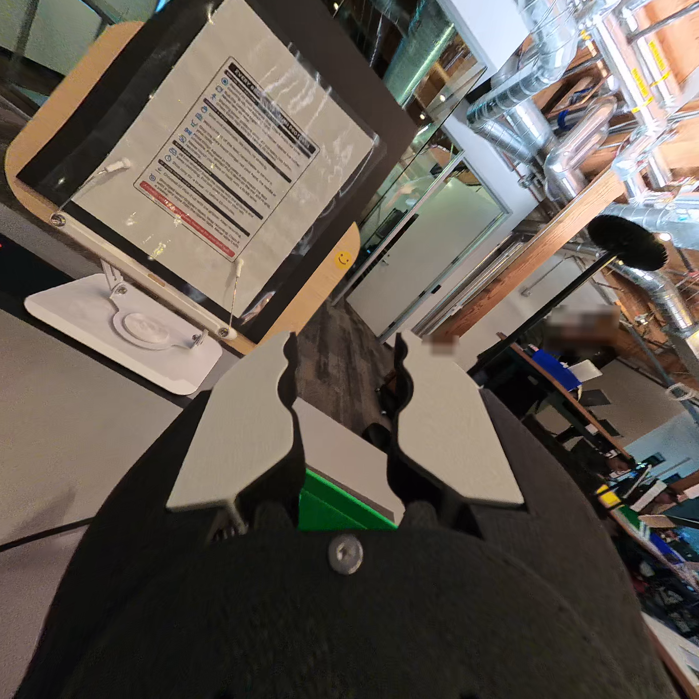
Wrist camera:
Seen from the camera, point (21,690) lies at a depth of 1.6 inches.
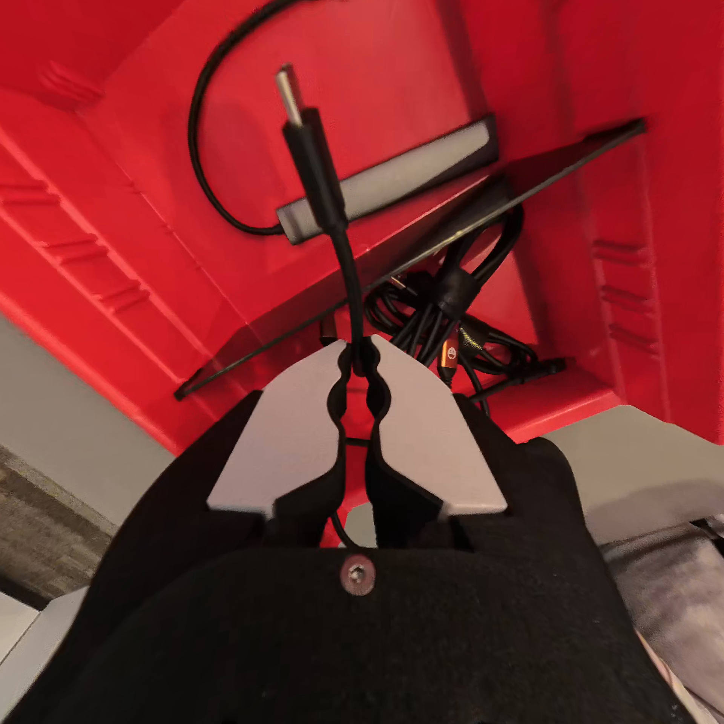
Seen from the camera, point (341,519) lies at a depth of 9.2 inches.
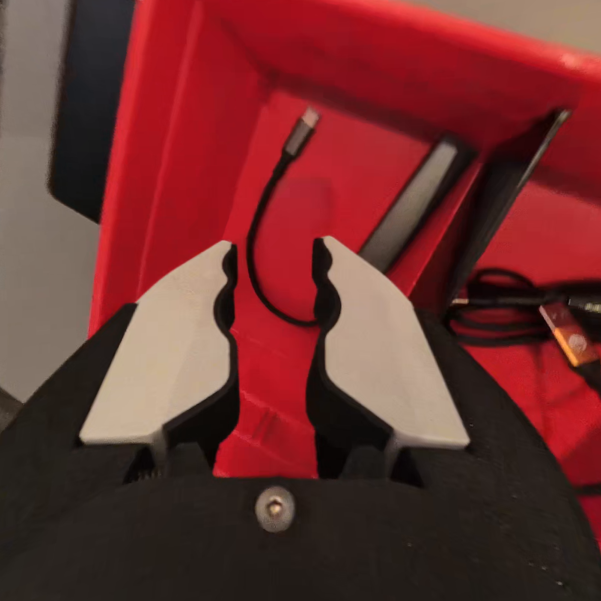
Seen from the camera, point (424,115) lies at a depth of 6.7 inches.
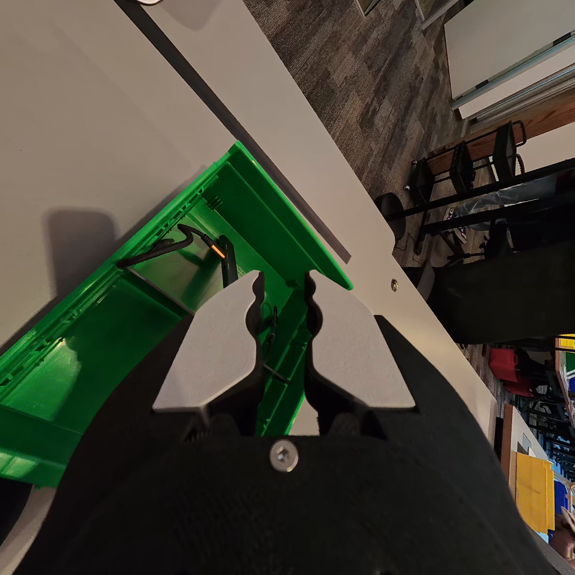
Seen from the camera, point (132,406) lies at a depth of 2.5 inches.
